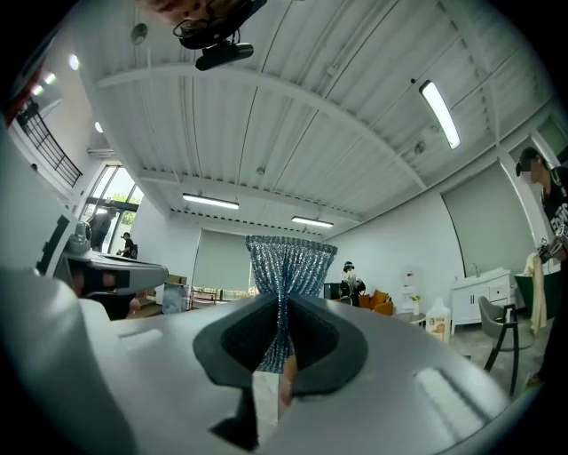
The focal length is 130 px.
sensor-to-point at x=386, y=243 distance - 2.82 metres.
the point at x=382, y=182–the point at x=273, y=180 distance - 2.13 metres.
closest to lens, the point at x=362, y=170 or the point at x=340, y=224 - The point at x=362, y=170.
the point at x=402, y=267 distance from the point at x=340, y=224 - 2.20 metres.
